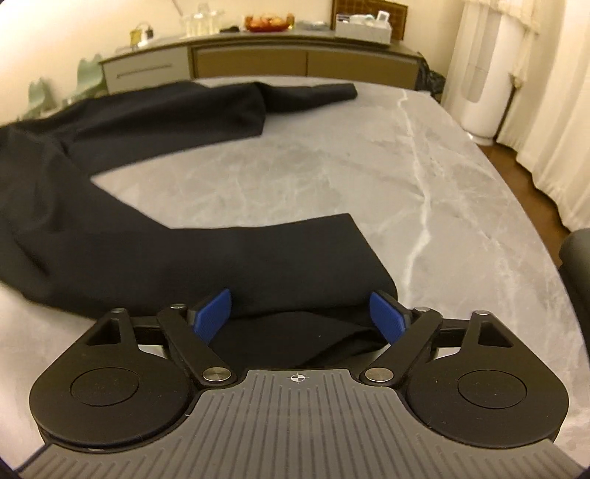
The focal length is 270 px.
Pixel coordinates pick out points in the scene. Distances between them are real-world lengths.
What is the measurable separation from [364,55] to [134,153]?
3.851 feet

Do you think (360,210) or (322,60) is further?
(322,60)

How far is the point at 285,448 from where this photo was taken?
1.59 inches

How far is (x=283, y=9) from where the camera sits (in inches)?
45.03

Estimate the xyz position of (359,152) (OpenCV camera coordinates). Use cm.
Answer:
(6.1, -8.8, 27.6)

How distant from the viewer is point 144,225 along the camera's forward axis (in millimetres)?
186

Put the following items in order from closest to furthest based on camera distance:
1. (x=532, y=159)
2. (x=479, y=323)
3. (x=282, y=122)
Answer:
(x=479, y=323) → (x=282, y=122) → (x=532, y=159)

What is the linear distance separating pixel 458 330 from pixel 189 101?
1.055 feet

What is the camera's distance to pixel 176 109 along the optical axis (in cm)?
27.0

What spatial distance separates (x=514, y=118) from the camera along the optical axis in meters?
1.06

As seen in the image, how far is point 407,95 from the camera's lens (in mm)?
436

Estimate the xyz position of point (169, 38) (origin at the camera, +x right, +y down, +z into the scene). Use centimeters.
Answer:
(-74.6, -111.8, 112.3)

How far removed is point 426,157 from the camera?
283mm

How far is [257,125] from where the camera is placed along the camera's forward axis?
11.42 inches

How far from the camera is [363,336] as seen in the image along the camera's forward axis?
0.12 metres

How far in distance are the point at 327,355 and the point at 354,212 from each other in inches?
4.82

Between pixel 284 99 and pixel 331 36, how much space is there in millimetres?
1039

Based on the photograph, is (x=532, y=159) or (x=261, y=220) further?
(x=532, y=159)

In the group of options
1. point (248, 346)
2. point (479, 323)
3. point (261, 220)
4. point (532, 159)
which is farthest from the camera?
point (532, 159)

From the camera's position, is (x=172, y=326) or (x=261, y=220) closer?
(x=172, y=326)

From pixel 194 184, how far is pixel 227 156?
5.0 cm

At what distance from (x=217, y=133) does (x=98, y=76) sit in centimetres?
186.0

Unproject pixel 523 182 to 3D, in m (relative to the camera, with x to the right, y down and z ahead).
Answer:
(1.148, -0.277, 1.060)
